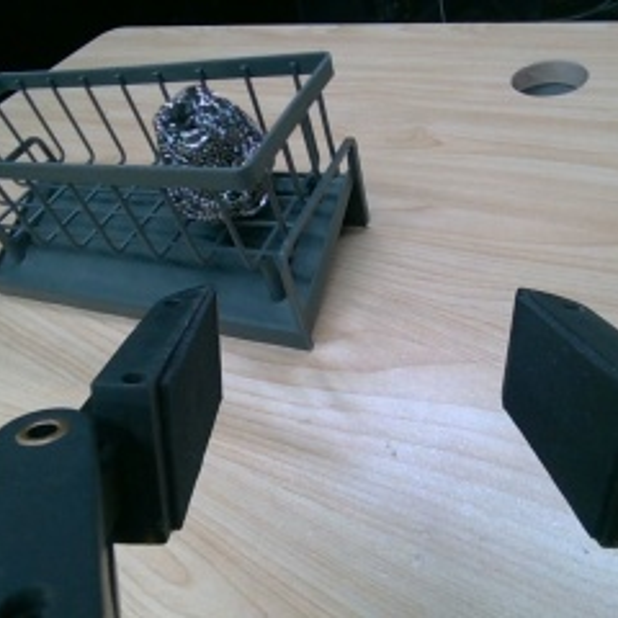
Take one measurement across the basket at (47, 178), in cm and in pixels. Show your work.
Actual size ≈ 13.4 cm
Edge pixels: (118, 68), (135, 315)
Apparent size = sqrt((135 - 118)^2 + (315 - 68)^2) = 248 px
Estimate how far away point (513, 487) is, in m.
0.207
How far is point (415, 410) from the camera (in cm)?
23.7
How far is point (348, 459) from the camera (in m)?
0.229
